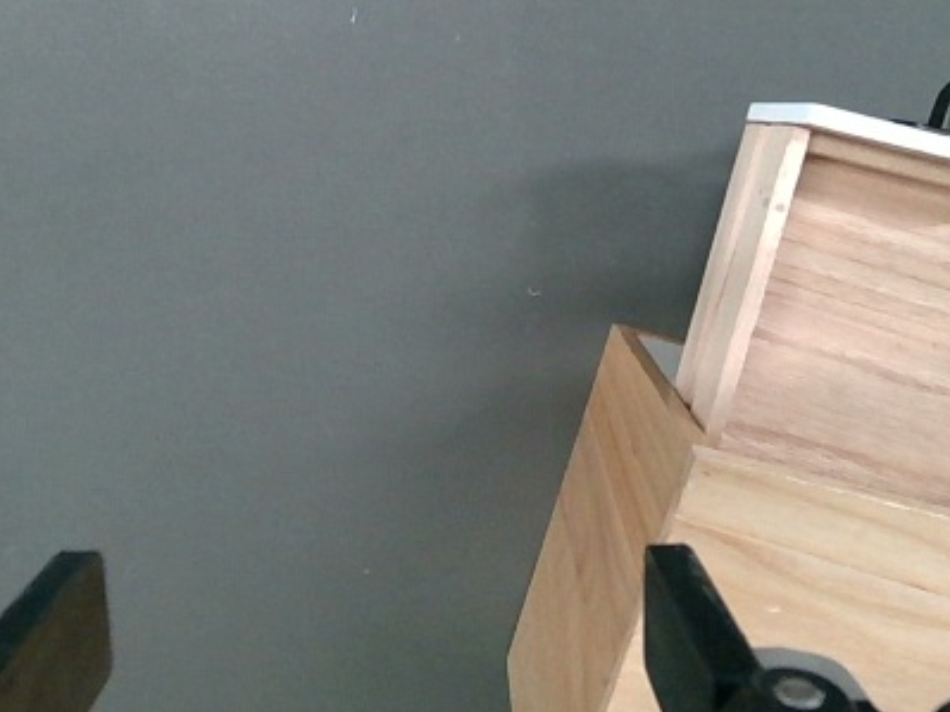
The forward offset of the drawer at <932, 370> from the gripper's fingertips along the gripper's axis is thirty centimetres.
The left/right gap between the gripper fingers and the drawer at <932, 370> measures twenty-six centimetres right.
